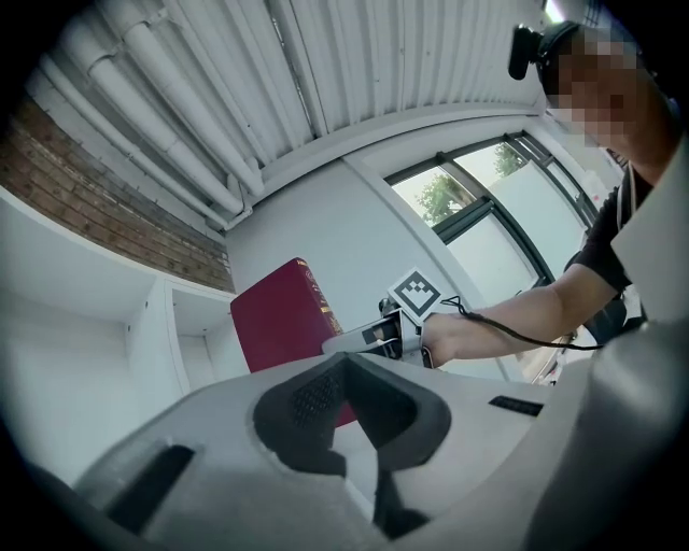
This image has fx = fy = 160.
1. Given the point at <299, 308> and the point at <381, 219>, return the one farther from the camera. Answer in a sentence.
The point at <381, 219> lies farther out.
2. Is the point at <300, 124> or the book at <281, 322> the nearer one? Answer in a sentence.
That's the book at <281, 322>.
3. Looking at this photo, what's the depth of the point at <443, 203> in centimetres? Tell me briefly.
Estimated at 123.1 cm.
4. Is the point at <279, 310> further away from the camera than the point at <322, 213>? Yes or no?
No.
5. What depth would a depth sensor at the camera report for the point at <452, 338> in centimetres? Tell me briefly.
About 19.0 cm from the camera.
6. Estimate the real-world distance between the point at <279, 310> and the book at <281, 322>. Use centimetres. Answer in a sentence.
The distance is about 2.0 cm.
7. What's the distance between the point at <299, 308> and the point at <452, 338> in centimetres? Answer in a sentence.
That's roughly 22.9 cm.
